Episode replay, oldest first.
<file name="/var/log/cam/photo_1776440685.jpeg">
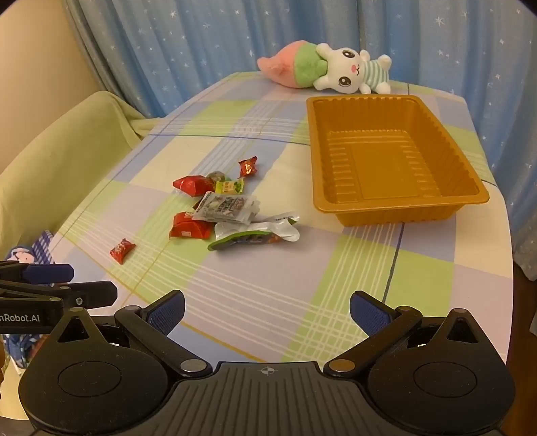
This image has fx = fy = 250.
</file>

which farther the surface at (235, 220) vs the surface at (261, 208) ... The surface at (261, 208)
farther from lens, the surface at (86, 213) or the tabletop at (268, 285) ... The surface at (86, 213)
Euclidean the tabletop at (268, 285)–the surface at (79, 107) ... 57.4 inches
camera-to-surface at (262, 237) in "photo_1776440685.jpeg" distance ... 11.9 inches
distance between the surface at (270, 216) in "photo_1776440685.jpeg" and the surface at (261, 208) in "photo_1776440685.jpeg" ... 0.9 inches
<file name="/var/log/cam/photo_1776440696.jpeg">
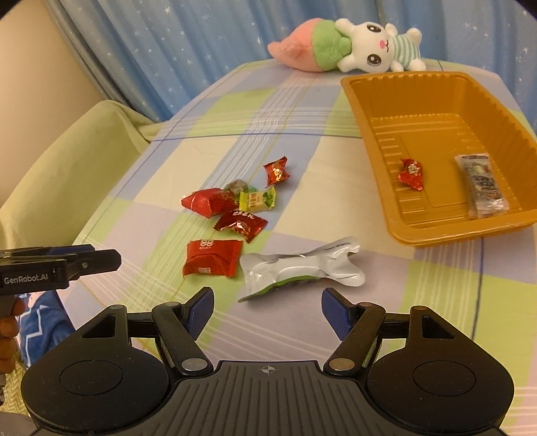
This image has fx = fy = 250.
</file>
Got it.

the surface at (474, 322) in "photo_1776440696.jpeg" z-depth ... 5.7 inches
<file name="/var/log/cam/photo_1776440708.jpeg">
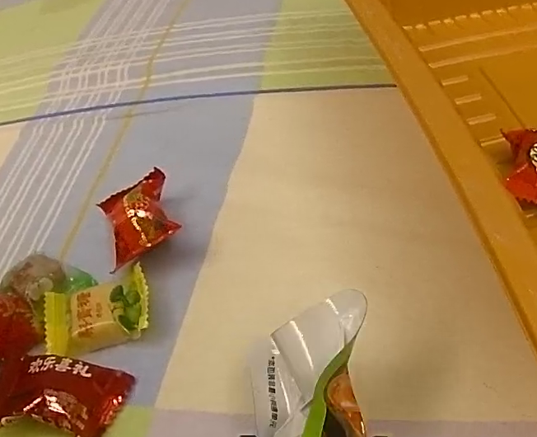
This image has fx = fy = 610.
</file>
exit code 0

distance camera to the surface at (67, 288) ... 9.6 inches
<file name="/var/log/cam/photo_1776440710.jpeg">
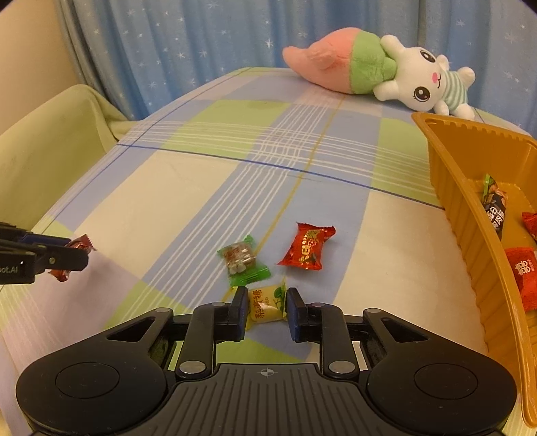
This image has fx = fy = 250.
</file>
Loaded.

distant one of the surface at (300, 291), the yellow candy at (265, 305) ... The surface at (300, 291)
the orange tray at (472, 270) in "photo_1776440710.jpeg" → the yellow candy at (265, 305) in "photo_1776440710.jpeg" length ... 6.3 inches
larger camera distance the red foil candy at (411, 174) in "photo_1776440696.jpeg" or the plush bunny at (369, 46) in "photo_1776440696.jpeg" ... The plush bunny
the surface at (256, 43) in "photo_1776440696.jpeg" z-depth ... 26.4 inches
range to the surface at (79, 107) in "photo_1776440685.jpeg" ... 39.8 inches
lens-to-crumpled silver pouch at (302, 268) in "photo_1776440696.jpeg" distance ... 8.0 inches
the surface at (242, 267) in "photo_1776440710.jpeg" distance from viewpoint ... 7.1 inches
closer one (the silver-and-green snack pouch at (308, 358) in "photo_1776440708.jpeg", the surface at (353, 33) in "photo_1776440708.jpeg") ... The silver-and-green snack pouch at (308, 358) in "photo_1776440708.jpeg"
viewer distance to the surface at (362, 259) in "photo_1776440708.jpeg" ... 9.0 inches
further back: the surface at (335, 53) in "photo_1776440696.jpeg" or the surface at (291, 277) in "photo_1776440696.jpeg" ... The surface at (335, 53) in "photo_1776440696.jpeg"
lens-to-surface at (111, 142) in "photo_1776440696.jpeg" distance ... 42.9 inches
